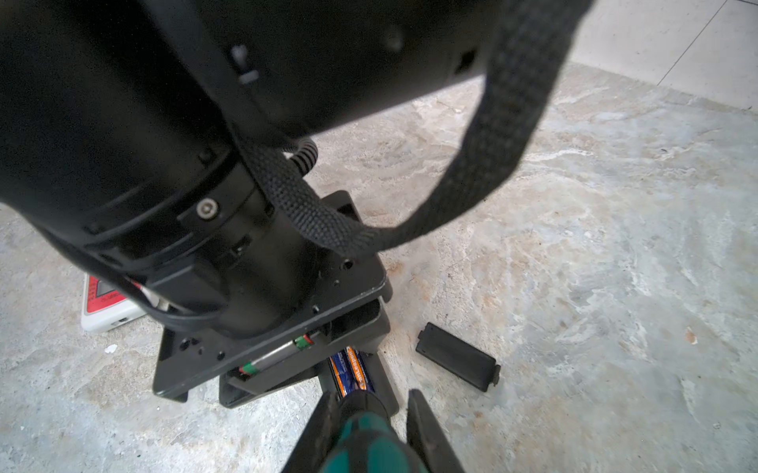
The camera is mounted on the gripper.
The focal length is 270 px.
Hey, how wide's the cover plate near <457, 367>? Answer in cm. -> 2.4 centimetres.
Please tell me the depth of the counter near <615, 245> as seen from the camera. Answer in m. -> 0.232 metres.
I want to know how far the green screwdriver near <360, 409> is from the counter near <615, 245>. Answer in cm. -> 27.3 centimetres.
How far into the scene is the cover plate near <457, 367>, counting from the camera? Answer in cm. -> 19.1 centimetres.
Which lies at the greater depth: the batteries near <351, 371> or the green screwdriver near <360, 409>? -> The batteries.
